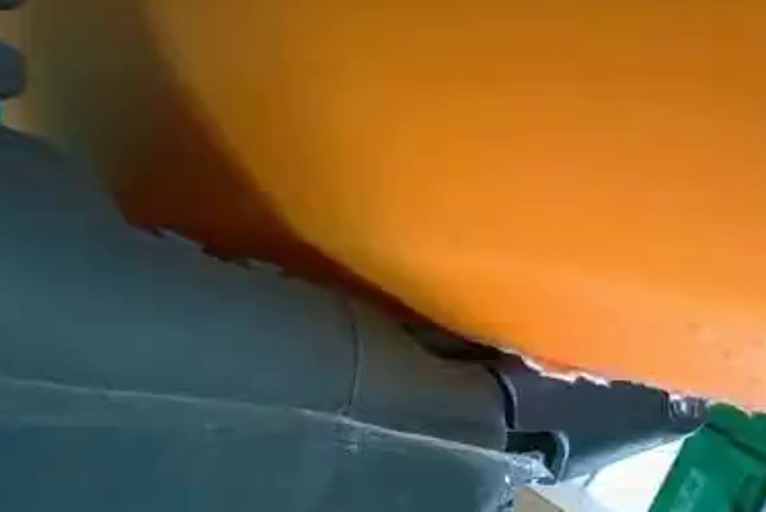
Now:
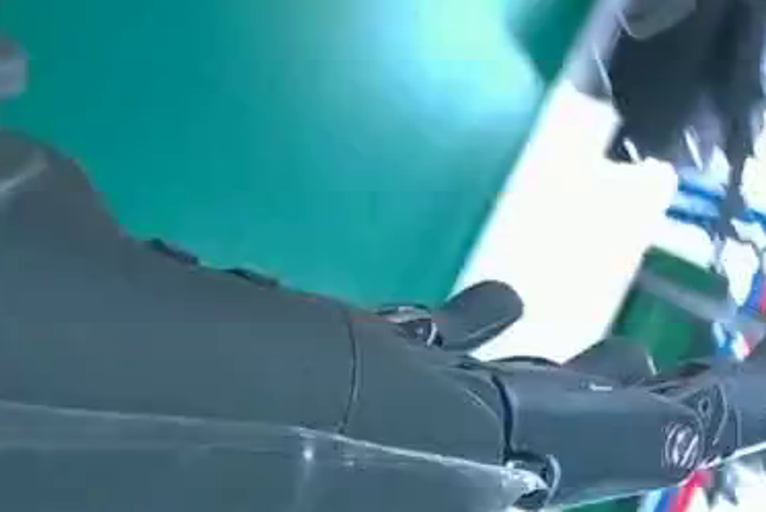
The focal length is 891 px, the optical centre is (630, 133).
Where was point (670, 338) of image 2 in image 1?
out of view
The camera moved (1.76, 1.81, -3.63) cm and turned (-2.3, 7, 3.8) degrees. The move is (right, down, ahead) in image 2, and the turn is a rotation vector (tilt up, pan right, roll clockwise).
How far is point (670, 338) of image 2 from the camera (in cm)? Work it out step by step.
In image 1: out of view, so can't triangulate
Depth ≈ 180.9 cm
